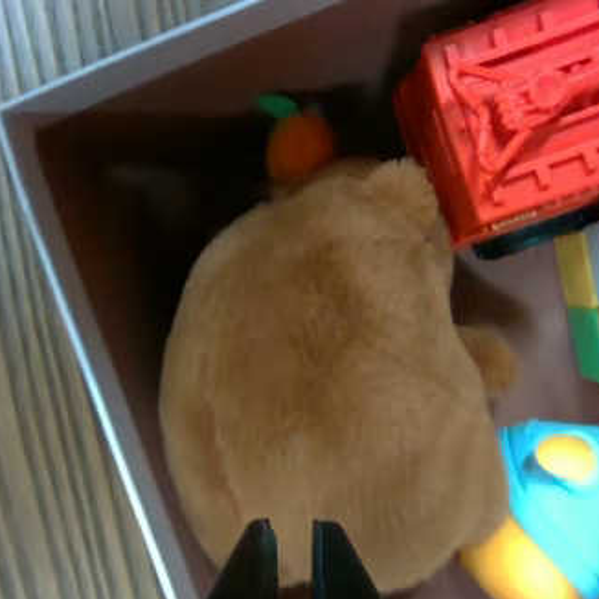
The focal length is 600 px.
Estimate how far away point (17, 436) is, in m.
0.219
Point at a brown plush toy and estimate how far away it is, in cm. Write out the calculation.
Pixel: (329, 383)
Endpoints: (243, 215), (420, 581)
Apparent size = sqrt((420 - 243)^2 + (581 - 215)^2) = 407 px
True size ≈ 9.2 cm
Depth = focal length * true size / apparent size = 600 * 9.2 / 407 = 13.6 cm
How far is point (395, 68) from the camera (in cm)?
16.3
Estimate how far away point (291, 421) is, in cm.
12.4
